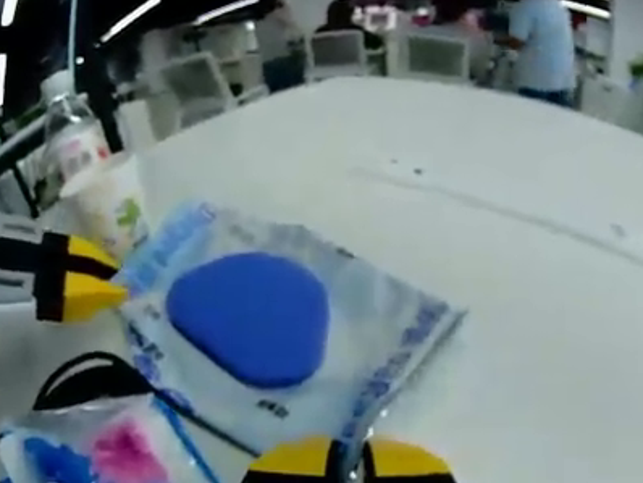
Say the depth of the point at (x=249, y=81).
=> ~3940 mm
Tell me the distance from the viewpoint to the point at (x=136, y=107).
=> ~1621 mm
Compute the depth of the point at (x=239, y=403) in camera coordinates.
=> ~136 mm
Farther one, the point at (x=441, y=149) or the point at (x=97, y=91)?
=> The point at (x=97, y=91)
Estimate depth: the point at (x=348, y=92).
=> ~702 mm
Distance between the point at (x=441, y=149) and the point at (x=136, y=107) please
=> ~1838 mm
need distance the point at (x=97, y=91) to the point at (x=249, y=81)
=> ~3838 mm
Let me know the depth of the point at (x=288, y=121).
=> ~537 mm
